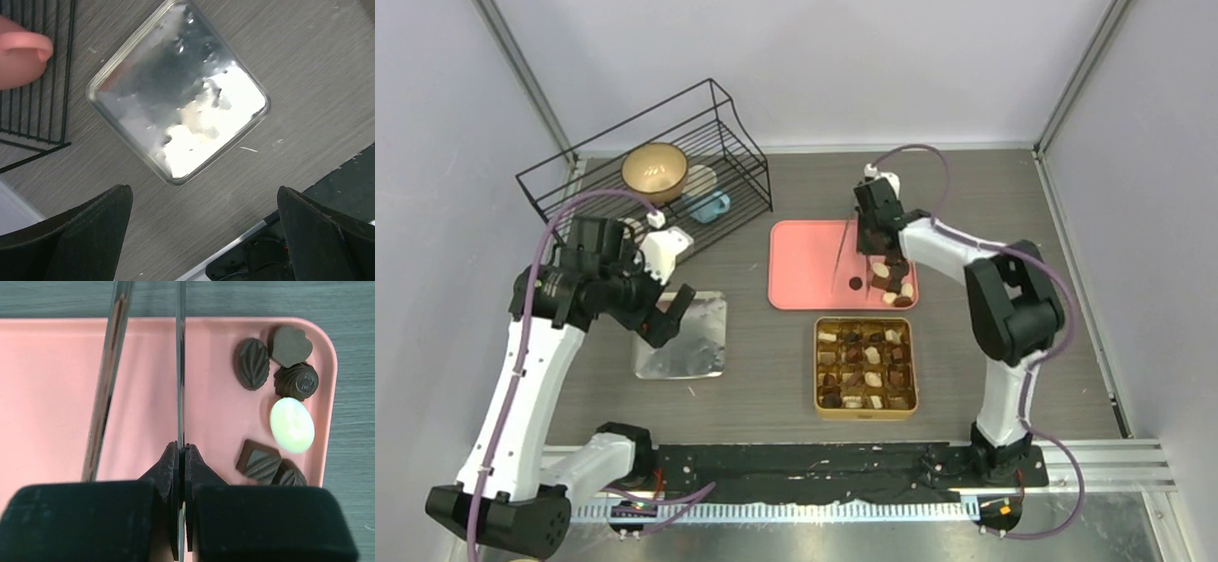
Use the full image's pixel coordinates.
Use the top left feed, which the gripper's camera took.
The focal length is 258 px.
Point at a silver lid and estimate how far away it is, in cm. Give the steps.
Pixel: (176, 91)
Opposite edges: (129, 39), (225, 151)
Size in pixels = sqrt((225 - 129)**2 + (151 - 39)**2) = 148 px
Physical size ~ 19.0 cm
Distance from the camera = focal length * physical size / size in pixels = 258 * 19.0 / 148 = 33.1 cm
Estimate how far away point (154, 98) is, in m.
0.341
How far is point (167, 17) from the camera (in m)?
0.312
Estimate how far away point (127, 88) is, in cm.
33.9
